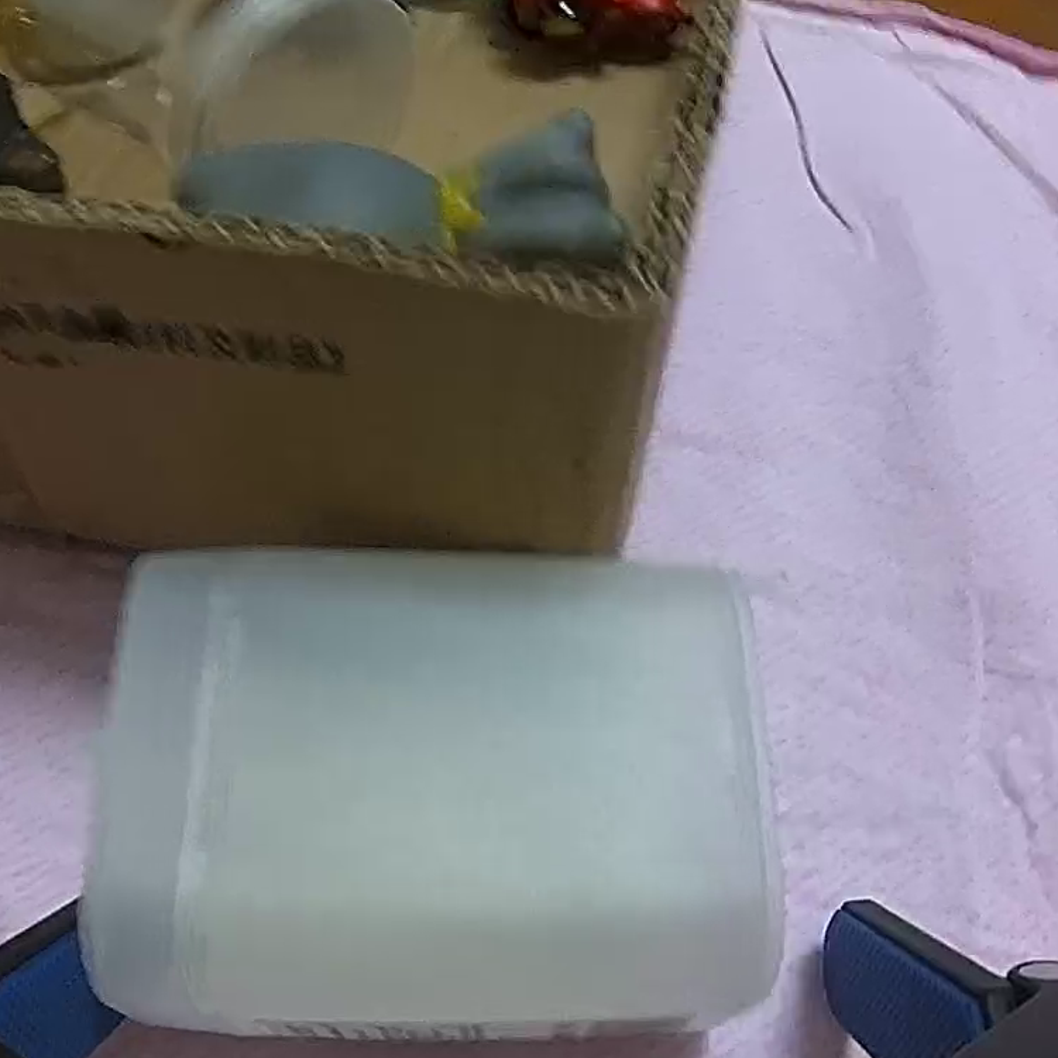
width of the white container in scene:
7.6 cm
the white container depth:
11.4 cm
